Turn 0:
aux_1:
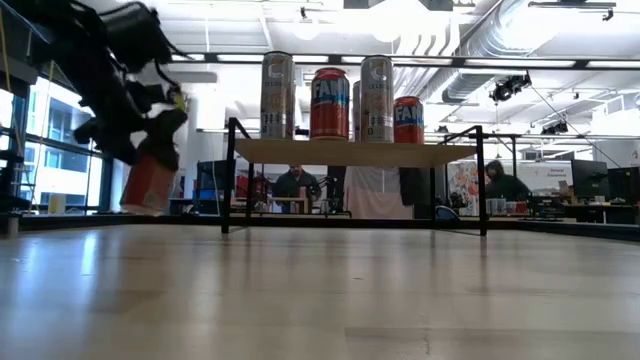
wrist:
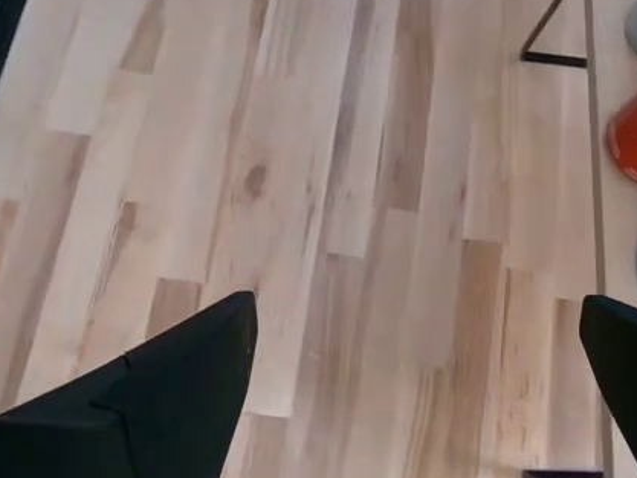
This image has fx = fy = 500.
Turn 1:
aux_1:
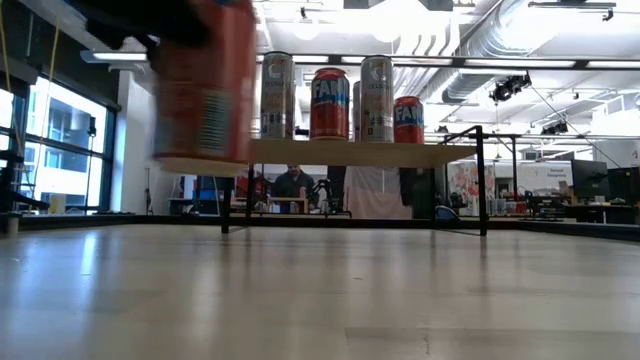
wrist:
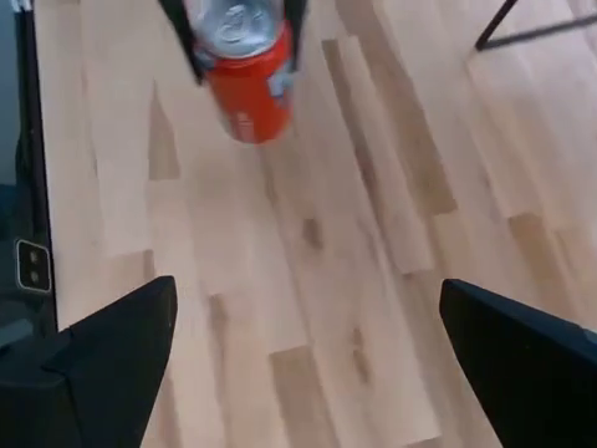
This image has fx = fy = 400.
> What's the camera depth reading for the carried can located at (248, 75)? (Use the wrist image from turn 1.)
approximately 25.5 centimetres
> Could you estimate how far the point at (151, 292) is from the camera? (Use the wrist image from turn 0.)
approximately 45.3 centimetres
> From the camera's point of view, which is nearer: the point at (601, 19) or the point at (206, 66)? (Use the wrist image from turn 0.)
the point at (601, 19)
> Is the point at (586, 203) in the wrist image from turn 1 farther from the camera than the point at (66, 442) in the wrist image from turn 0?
yes
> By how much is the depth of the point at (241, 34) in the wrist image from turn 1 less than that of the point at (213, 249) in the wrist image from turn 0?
21.0 centimetres
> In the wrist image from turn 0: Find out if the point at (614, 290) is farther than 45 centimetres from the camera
no
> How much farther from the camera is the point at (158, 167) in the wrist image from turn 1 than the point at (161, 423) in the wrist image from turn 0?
34.1 centimetres
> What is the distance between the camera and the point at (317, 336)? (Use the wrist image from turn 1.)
approximately 37.6 centimetres
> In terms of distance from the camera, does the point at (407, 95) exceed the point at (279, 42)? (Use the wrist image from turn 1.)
yes
